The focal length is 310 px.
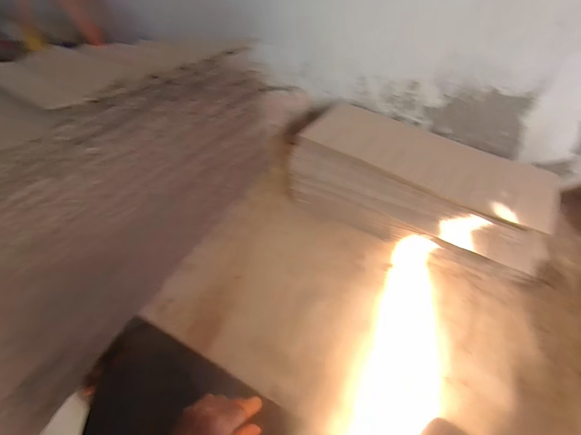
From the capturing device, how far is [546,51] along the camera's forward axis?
24.36 inches

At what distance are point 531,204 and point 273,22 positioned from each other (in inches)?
31.62

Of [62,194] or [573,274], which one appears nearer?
[62,194]

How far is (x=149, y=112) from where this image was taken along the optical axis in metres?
0.435

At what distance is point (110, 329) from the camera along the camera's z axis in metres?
0.512

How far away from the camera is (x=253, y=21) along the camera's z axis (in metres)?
0.899

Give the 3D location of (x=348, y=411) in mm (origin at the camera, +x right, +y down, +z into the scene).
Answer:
(91, 305, 483)

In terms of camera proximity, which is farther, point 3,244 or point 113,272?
point 113,272

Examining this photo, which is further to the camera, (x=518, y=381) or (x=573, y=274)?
(x=573, y=274)

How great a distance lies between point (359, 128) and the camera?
0.740 metres

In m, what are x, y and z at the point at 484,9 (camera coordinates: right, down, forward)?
(0.412, -0.443, 0.652)

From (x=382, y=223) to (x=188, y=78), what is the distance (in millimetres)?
464

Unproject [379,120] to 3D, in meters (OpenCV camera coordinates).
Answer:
(0.222, -0.241, 0.767)

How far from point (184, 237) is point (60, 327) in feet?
0.753

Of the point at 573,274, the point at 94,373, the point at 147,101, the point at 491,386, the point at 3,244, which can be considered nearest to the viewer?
the point at 3,244

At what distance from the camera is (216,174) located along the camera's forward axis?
1.944 feet

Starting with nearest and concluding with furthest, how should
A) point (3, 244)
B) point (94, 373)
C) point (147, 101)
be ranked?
1. point (3, 244)
2. point (147, 101)
3. point (94, 373)

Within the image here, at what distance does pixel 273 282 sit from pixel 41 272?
370mm

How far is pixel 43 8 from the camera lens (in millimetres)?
829

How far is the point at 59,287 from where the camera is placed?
1.419 ft

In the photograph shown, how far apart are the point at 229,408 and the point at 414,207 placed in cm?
50.2

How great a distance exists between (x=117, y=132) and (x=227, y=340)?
1.247 ft

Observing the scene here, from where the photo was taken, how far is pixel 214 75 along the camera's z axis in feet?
1.603
